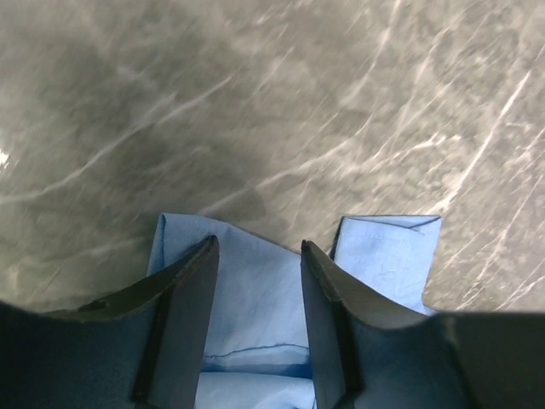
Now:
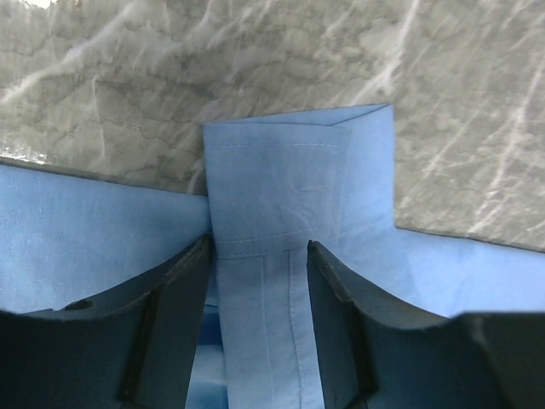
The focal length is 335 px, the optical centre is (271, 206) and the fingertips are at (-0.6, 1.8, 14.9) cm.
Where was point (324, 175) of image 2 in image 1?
[398, 259]
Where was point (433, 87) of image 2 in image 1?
[467, 210]
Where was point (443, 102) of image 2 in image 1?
[469, 220]
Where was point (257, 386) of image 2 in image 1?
out of view
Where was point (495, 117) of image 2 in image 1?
[491, 233]
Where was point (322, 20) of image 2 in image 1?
[429, 164]
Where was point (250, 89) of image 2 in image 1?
[380, 199]
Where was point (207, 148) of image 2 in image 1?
[342, 234]
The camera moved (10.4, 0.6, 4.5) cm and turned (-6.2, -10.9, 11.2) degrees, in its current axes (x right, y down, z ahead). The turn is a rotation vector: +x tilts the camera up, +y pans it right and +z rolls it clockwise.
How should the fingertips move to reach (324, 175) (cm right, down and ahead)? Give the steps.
In image 1: (398, 259)
Lens distortion: small
Corrected for the turn = (398, 259) rotated by (6.2, 10.9, -11.2) degrees = (481, 191)
Parallax in x = 481 - 324 = 157 px
Pixels from centre = 481 - 271 = 210 px
Depth = (focal length · move right - pixels from centre · move ahead) / parallax = (335 · 10.4 - 210 · 4.5) / 157 = (3484 - 945) / 157 = 2539 / 157 = 16.2 cm
Right of the camera = (x - centre x) · depth / focal length = (324 - 271) · 16.2 / 335 = 2.6 cm
Down from the camera = (y - centre y) · depth / focal length = (175 - 206) · 16.2 / 335 = -1.5 cm
Offset = (right, down, depth) - fingertips = (2.6, -1.5, 16.2) - (-0.6, 1.8, 14.9) = (3.2, -3.3, 1.3) cm
Between the fingers? no
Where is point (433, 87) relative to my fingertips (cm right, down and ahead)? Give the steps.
In image 1: (467, 210)
Lens distortion: small
Corrected for the turn = (467, 210) rotated by (6.2, 10.9, -11.2) degrees = (560, 120)
Parallax in x = 560 - 433 = 127 px
Pixels from centre = 560 - 271 = 289 px
Depth = (focal length · move right - pixels from centre · move ahead) / parallax = (335 · 10.4 - 289 · 4.5) / 127 = (3484 - 1300.5) / 127 = 2183.5 / 127 = 17.2 cm
Right of the camera = (x - centre x) · depth / focal length = (433 - 271) · 17.2 / 335 = 8.3 cm
Down from the camera = (y - centre y) · depth / focal length = (87 - 206) · 17.2 / 335 = -6.1 cm
Offset = (right, down, depth) - fingertips = (8.3, -6.1, 17.2) - (-0.6, 1.8, 14.9) = (8.9, -7.9, 2.3) cm
Between the fingers? no
